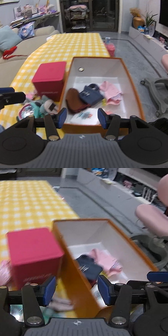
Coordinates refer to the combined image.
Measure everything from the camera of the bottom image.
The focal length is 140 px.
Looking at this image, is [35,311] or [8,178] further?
[8,178]

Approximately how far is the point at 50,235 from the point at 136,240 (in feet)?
4.012

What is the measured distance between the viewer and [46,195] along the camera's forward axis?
0.808m

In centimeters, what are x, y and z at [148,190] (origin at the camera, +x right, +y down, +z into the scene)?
(82.9, -76.4, 159.2)

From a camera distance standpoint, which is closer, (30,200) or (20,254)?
(20,254)

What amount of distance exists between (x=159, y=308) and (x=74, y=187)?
2.549 m

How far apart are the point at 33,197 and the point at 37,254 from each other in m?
0.595

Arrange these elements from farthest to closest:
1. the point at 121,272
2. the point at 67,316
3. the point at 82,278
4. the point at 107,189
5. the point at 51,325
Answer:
the point at 107,189 > the point at 121,272 > the point at 67,316 > the point at 82,278 > the point at 51,325

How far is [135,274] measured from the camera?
0.412m

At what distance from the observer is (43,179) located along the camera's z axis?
239.9 cm

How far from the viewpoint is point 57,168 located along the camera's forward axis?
261.9 cm

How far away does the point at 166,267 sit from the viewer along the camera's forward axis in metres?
1.185

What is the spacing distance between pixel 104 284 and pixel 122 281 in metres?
0.343

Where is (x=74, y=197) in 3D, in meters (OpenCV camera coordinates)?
(-0.127, -0.783, 1.956)

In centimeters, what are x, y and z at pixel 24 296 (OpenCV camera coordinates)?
(-3.6, 2.8, 8.0)

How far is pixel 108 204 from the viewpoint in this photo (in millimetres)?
1975

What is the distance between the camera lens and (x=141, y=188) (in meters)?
1.690

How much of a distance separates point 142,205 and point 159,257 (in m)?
0.517

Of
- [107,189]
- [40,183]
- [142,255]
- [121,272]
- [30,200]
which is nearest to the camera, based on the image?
[142,255]

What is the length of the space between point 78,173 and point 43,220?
2.428m

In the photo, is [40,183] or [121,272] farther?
[40,183]

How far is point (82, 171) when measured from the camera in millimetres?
2416

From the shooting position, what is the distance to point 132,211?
1.681 meters
